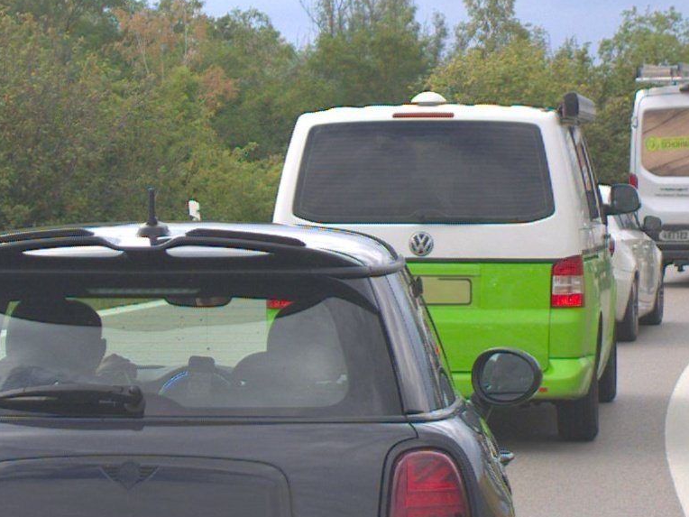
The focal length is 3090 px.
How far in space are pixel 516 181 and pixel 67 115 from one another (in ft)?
98.9

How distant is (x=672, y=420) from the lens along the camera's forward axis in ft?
63.7

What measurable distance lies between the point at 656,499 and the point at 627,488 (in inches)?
17.6

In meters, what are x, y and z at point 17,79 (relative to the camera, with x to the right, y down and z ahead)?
(-5.06, -2.74, 47.71)

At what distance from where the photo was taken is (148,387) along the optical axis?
8.49 meters

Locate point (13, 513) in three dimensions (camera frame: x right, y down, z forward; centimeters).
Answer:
(-71, 55, 665)

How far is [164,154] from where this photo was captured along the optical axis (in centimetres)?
4960

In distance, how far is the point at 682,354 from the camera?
26.0m

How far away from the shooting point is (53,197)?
153 feet

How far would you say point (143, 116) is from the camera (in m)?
50.8

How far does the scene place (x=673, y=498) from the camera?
48.9ft

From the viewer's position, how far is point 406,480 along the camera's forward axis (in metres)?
6.59

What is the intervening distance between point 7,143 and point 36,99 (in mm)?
1406

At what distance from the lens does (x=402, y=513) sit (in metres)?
6.56

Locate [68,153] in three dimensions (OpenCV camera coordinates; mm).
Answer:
(-4178, -1577, 46652)

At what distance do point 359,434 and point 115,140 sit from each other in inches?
1591
